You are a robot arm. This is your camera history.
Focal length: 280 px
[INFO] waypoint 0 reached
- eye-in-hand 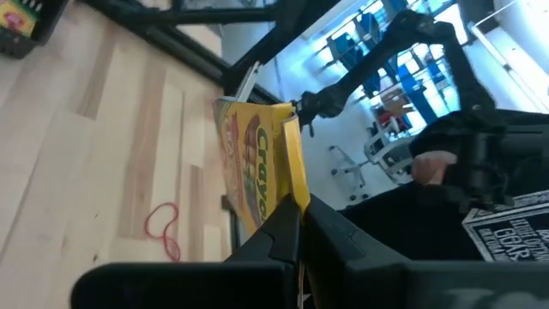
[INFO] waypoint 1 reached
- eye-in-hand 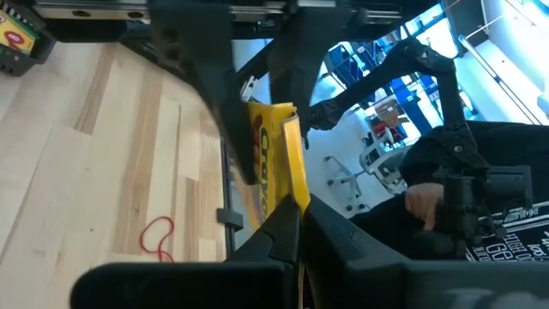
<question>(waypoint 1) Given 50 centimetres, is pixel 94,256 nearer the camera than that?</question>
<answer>yep</answer>
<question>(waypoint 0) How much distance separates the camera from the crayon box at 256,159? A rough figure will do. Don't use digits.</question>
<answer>thirteen centimetres</answer>
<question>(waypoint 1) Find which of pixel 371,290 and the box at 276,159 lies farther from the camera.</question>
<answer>the box at 276,159</answer>
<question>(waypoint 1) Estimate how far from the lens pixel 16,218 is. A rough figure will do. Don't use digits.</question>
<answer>twenty-eight centimetres</answer>
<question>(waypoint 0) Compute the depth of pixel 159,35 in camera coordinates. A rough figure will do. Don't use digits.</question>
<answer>fifty-three centimetres</answer>
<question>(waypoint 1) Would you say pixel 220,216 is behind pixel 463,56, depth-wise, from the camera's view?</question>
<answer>nope</answer>
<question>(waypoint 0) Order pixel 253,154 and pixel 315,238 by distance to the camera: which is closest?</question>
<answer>pixel 315,238</answer>
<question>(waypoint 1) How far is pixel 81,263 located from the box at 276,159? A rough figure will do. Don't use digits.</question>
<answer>thirty-one centimetres</answer>
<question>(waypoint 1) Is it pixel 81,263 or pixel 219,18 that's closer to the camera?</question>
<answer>pixel 219,18</answer>
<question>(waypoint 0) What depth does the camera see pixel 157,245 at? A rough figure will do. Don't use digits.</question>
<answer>thirty-six centimetres</answer>
